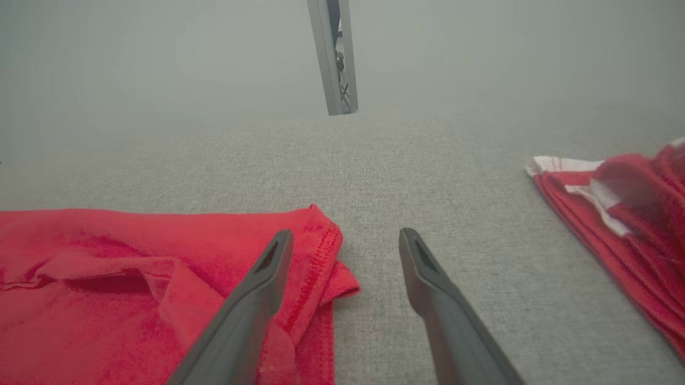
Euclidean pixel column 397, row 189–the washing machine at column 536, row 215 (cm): not in frame
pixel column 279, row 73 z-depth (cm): 55.5
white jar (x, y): not in the image
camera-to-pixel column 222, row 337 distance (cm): 6.4
